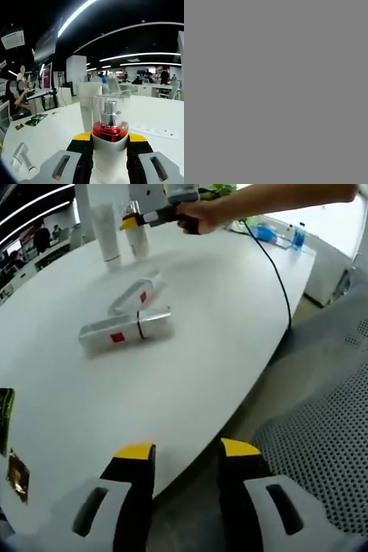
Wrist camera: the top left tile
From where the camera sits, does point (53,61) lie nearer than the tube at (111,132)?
no
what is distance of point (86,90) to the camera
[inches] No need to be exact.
approximately 5 inches
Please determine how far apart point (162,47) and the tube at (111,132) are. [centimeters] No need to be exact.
approximately 454 centimeters
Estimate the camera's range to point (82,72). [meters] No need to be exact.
approximately 4.78 meters
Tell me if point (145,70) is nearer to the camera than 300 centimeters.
no
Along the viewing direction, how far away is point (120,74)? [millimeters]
approximately 4774 millimeters
